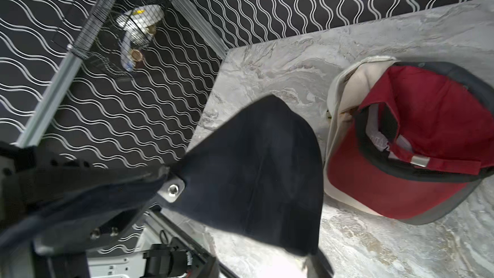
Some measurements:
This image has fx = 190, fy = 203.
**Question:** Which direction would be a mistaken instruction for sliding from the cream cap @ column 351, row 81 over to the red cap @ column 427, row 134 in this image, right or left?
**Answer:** left

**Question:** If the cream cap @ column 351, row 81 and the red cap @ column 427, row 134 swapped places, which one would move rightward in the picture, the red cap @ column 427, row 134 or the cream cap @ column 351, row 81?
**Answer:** the cream cap

